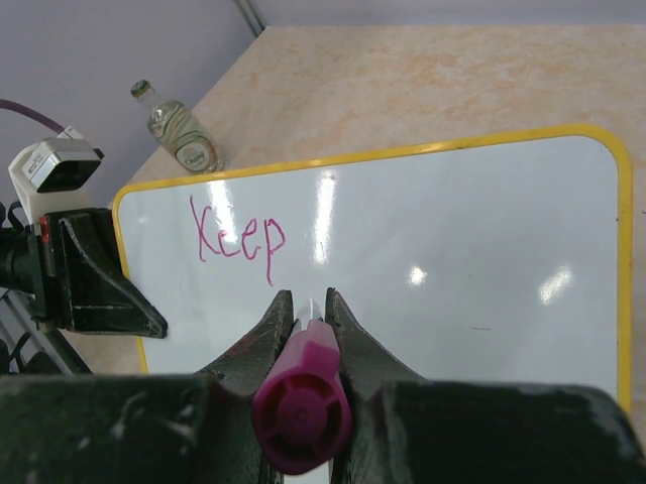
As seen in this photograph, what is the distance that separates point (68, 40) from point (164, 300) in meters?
0.580

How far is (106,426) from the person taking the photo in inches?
1.38

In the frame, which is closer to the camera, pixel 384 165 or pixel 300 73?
pixel 384 165

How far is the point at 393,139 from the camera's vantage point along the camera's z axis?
20.58 inches

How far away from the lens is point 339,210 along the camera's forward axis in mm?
243

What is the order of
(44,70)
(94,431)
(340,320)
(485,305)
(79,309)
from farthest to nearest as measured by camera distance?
1. (44,70)
2. (79,309)
3. (485,305)
4. (340,320)
5. (94,431)

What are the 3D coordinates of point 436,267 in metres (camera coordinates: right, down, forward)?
(0.066, 0.013, 0.229)

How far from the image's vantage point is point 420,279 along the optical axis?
0.228 m

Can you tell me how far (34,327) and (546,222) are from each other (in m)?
0.716

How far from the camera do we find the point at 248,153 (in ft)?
2.077

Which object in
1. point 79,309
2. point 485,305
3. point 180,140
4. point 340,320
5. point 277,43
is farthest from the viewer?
point 277,43

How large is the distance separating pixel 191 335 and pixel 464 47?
53.6 centimetres

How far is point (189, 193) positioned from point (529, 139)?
0.706 ft

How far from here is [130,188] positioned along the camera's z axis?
30.6 centimetres

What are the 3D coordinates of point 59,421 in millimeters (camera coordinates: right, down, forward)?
(-24, 16, 35)

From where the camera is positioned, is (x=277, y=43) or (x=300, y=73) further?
(x=277, y=43)

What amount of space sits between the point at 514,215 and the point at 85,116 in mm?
749

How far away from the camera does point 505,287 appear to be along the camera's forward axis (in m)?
0.211

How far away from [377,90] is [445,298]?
1.482 feet

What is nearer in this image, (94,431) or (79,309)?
(94,431)

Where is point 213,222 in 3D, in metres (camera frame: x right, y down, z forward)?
(-0.076, -0.016, 0.276)

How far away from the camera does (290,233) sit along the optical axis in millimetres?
258

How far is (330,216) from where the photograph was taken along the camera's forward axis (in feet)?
0.809
